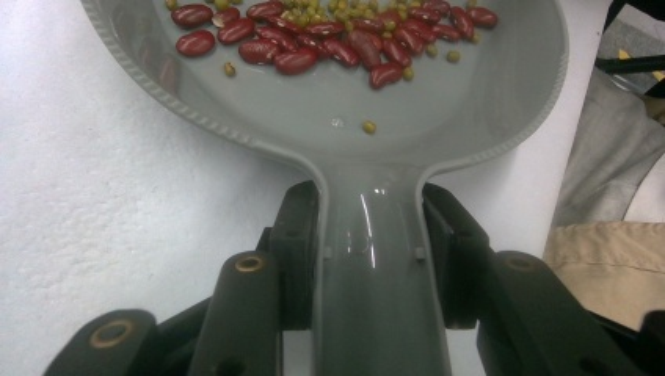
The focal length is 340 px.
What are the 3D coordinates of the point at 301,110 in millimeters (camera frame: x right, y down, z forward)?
(-11, -28, 121)

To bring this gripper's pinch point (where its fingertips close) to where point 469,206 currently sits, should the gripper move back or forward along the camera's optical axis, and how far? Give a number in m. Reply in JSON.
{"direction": "forward", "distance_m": 0.019}

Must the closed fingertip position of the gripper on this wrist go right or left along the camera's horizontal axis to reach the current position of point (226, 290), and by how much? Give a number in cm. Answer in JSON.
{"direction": "left", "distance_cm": 2.9}

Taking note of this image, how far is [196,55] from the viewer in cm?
11.9

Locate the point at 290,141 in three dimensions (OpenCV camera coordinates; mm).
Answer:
(-14, -15, 112)

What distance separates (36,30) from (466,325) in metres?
0.169

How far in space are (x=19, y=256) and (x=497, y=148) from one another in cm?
14.4

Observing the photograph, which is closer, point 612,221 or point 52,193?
point 52,193

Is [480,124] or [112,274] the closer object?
[112,274]

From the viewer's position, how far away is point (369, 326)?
0.232 feet

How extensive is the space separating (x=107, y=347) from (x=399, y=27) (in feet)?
0.509

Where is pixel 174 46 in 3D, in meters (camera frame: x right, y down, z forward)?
(-0.055, -0.050, 0.118)

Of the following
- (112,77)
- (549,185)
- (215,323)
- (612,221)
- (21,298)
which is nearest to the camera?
(215,323)

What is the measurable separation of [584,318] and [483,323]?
19 mm

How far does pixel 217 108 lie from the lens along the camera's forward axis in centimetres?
10.9

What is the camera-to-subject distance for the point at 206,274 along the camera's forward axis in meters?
0.107

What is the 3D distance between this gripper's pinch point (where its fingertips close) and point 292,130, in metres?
0.036

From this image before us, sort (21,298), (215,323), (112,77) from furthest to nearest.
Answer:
(112,77)
(21,298)
(215,323)

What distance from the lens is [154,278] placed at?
103mm

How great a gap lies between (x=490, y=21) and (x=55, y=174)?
0.193 meters

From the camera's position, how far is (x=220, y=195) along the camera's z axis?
11.6 centimetres

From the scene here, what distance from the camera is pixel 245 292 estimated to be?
6.1cm

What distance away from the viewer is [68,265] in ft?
0.327

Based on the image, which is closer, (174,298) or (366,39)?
(174,298)

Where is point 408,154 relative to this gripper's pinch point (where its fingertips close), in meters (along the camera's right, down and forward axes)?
(0.017, -0.019, 0.006)

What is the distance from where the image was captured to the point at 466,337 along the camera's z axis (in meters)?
0.095

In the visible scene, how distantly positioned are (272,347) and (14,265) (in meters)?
0.094
